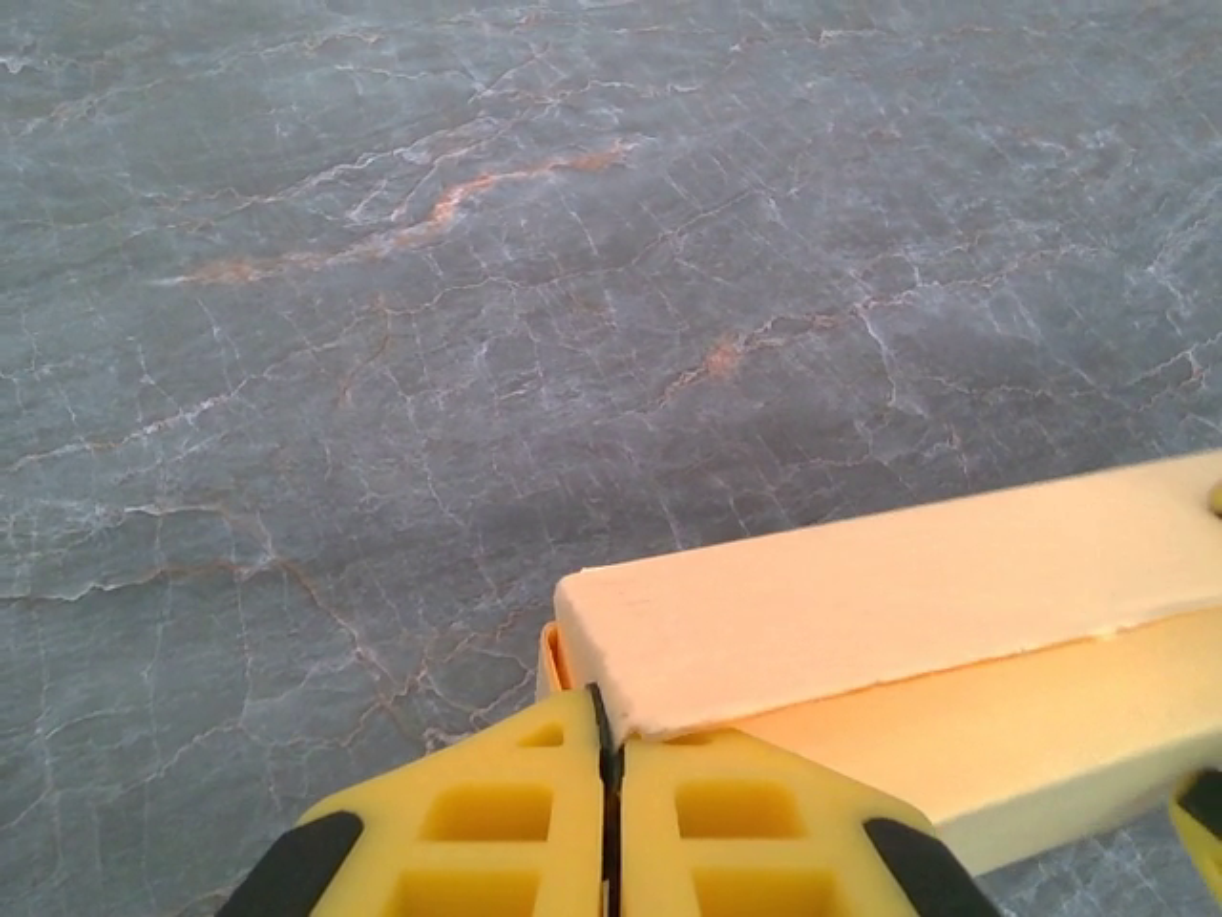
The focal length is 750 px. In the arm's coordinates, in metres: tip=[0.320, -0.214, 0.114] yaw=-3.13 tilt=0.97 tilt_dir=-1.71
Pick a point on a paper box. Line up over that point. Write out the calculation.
Paper box: at (898, 602)
Spot straight below the gripper: (527, 802)
Gap right in the image ≈ 0.040 m
Gap up in the image ≈ 0.019 m
Image right, in the arm's axes = (cos(yaw), sin(yaw)) = (cos(-3.13), sin(-3.13)) = (-1.000, -0.012)
Image up, in the arm's axes = (-sin(yaw), cos(yaw)) = (0.012, -1.000)
Move = gap right × image right + gap up × image up = 0.040 × (-1.000, -0.012) + 0.019 × (0.012, -1.000) = (-0.040, -0.019) m
Goal = tip + move = (0.320, -0.214) + (-0.040, -0.019) = (0.280, -0.233) m
Length of the move = √((-0.040)² + (-0.019)²) = 0.044 m
Lined up before moving (within 0.02 m)? 0.044 ≥ 0.02, so no
